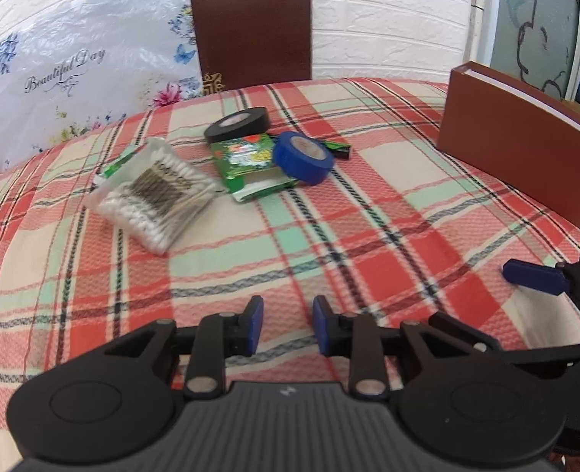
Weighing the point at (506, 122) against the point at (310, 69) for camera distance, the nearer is the point at (506, 122).
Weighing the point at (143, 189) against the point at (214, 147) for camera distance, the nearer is the point at (143, 189).
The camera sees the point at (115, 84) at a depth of 36.2cm.
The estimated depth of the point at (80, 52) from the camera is 29.4cm.
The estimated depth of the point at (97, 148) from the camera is 31.6cm.
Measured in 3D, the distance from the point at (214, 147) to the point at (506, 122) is 30.9cm.
